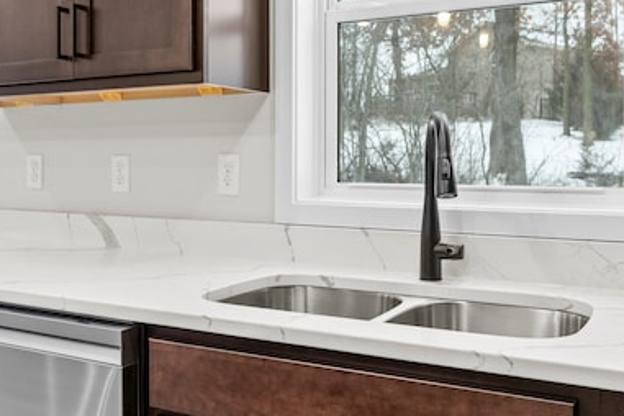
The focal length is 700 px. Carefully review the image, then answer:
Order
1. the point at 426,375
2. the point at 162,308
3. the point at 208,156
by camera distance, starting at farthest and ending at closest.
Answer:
the point at 208,156 → the point at 162,308 → the point at 426,375

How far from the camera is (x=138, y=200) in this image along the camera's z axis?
225cm

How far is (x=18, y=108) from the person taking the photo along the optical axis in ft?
8.13

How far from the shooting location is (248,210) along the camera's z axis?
2.06 metres

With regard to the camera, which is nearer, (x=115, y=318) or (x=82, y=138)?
(x=115, y=318)

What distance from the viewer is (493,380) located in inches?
42.5

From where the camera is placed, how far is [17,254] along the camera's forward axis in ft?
6.84

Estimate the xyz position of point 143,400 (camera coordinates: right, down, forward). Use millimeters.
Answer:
(-333, 379, 1414)

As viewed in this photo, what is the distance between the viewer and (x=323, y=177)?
80.0 inches

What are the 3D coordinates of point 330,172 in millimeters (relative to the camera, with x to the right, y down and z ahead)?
(52, -103, 2036)

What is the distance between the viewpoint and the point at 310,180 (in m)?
2.01

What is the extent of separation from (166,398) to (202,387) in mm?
98

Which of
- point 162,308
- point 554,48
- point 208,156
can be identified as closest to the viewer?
point 162,308

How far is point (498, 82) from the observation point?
1.83 meters

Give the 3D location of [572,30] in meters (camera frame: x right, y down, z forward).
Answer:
(0.65, -0.44, 1.73)

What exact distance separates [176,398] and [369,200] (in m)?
0.82

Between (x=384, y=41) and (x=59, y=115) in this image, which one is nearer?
(x=384, y=41)

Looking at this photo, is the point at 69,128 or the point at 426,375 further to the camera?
the point at 69,128

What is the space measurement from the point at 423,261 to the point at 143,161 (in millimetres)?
1022

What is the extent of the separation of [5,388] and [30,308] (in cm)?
18

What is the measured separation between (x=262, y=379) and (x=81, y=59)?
3.52 feet

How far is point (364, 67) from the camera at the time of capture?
2.01 m

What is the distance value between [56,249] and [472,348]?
153 centimetres
